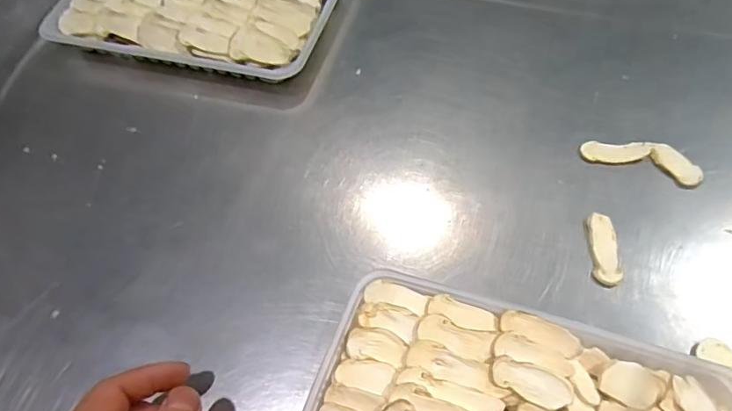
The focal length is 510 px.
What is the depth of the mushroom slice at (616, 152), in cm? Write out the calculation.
Edge pixels: (579, 152), (650, 154)
Real size: about 5.3 cm
Size in pixels = sqrt((650 - 579)^2 + (154 - 152)^2) = 71 px
Distance from the camera = focal length * real size / size in pixels = 510 * 5.3 / 71 = 38.1 cm
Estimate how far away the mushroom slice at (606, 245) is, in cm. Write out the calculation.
Edge pixels: (597, 212), (609, 287)
Real size: about 5.1 cm
Size in pixels = sqrt((609 - 597)^2 + (287 - 212)^2) = 76 px
Distance from the camera = focal length * real size / size in pixels = 510 * 5.1 / 76 = 34.2 cm
